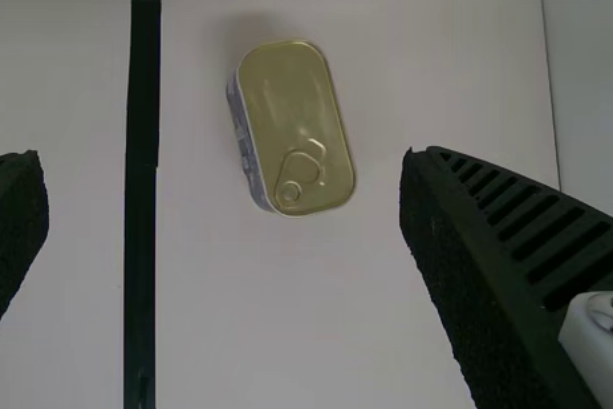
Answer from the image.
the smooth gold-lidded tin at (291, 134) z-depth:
0.297 m
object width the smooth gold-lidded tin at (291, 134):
0.063 m
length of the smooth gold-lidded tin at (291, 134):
0.099 m
